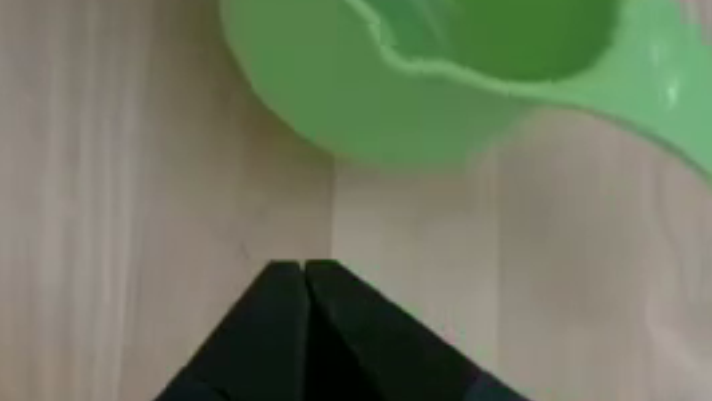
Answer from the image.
Input: Depth estimate for the point at column 657, row 185, please.
Output: 24.7 cm
Input: The point at column 62, row 225 and the point at column 175, row 330: distance?
Output: 3.2 cm
Input: How far is the point at column 560, row 28 from where the picture was taken?
Output: 17.5 cm
Input: Report the depth value at the point at column 159, row 332.
Output: 17.6 cm
Input: Give me the range from the camera to the point at column 600, row 143.
Output: 24.0 cm
